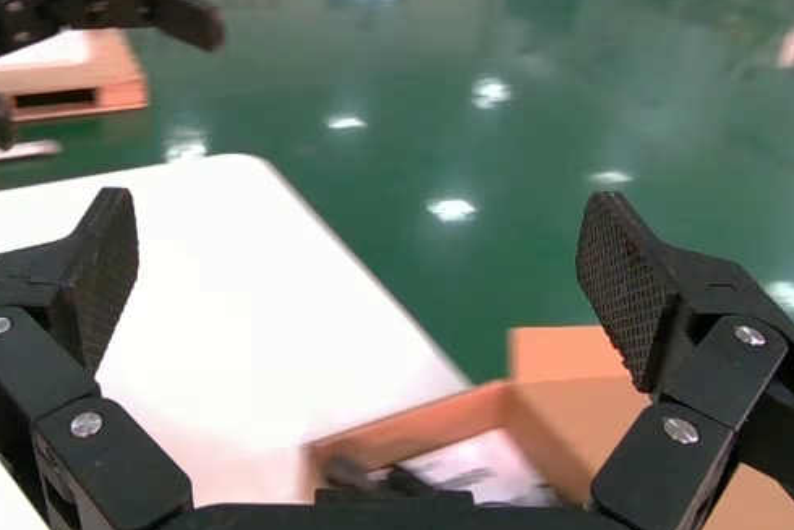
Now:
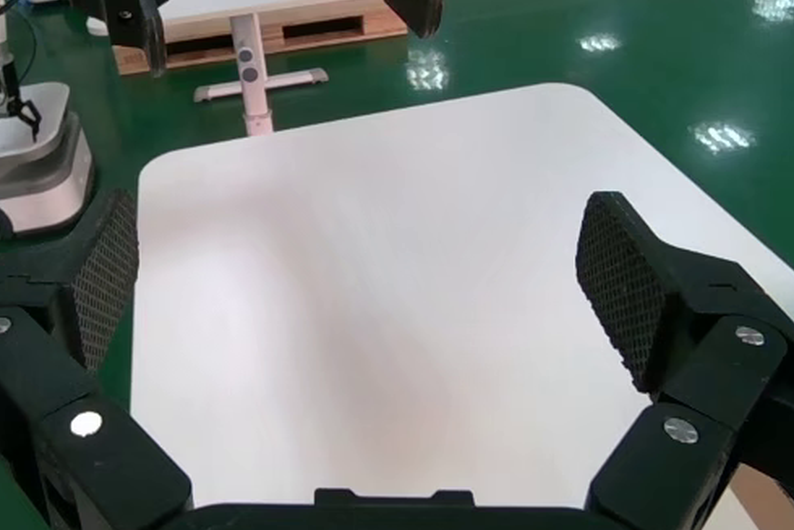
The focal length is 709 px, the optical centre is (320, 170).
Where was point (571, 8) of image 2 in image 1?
[318, 89]
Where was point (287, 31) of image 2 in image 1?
[18, 100]
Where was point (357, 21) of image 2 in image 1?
[92, 93]
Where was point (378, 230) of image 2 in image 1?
hidden
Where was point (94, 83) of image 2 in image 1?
out of view
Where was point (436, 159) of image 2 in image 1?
hidden
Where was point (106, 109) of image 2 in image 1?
out of view
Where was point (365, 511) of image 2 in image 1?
on the gripper
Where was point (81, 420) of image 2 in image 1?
on the gripper
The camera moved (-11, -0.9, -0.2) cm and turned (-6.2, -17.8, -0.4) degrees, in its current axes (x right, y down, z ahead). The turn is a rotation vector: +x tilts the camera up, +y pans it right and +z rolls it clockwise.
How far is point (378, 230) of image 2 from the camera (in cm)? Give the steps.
In image 1: hidden, so can't triangulate
Depth ≈ 69.3 cm
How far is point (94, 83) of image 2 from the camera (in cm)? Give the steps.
In image 1: out of view, so can't triangulate
Depth ≈ 234.7 cm
